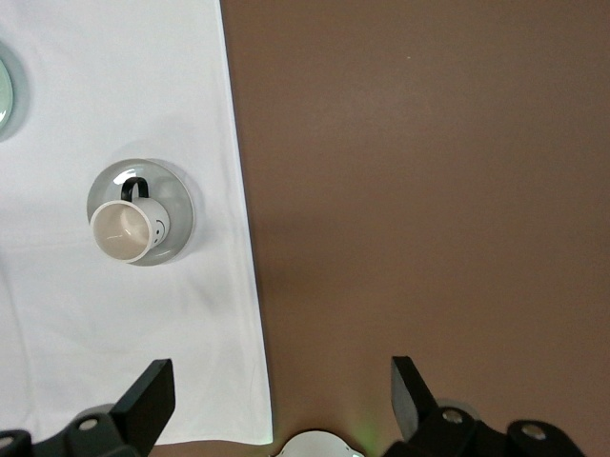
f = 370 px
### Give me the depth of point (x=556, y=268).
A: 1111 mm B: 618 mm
B

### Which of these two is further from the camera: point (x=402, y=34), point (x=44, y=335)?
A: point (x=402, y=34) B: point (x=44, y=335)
B

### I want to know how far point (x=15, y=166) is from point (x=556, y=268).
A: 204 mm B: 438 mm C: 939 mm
C

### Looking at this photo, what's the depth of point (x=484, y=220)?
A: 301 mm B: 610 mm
B

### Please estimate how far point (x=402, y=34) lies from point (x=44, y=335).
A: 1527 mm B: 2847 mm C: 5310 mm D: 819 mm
D

